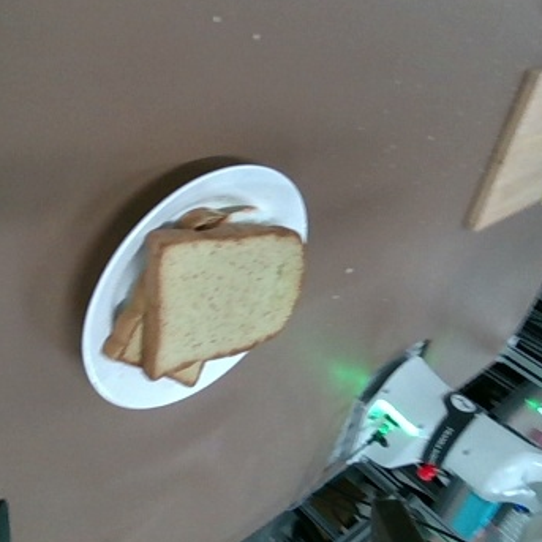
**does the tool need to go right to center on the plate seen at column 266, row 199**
yes

